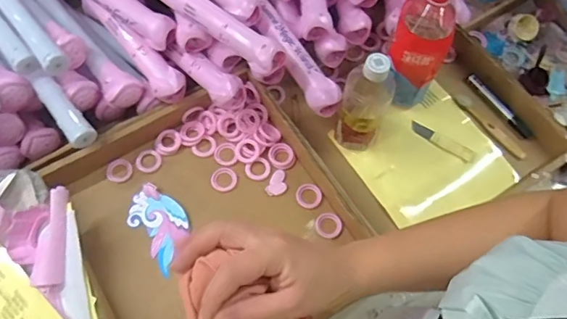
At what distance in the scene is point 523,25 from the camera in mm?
800

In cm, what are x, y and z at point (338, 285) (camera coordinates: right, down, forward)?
(4.2, 9.6, 36.1)

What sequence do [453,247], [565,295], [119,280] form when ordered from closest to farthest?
[565,295] → [453,247] → [119,280]

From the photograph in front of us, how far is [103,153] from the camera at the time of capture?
2.353ft

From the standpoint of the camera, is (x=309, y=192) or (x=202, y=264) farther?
(x=309, y=192)

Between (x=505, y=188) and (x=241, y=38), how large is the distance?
43.3 centimetres

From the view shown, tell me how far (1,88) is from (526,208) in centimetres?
62.6

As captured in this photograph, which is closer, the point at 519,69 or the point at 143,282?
the point at 143,282

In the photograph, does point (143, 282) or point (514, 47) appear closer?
point (143, 282)

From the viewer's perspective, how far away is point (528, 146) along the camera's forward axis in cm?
73.8

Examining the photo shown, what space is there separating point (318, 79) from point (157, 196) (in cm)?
28.6

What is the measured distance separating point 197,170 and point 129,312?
21.7cm

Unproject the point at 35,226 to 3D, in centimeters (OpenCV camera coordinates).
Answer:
(-32.2, 8.7, 61.2)

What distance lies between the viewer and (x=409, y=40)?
0.629 metres

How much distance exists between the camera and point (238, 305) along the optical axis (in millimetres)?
332

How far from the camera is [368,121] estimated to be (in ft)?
2.132

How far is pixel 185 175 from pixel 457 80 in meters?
0.473

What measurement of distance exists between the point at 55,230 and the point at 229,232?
0.354 meters

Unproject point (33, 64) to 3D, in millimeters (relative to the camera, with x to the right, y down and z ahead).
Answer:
(-329, -125, 623)

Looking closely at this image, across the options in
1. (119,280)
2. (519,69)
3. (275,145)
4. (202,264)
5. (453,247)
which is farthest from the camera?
(519,69)

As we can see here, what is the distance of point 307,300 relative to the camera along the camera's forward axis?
0.345m

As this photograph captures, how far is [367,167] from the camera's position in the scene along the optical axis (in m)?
0.716

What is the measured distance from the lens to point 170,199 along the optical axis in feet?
2.245
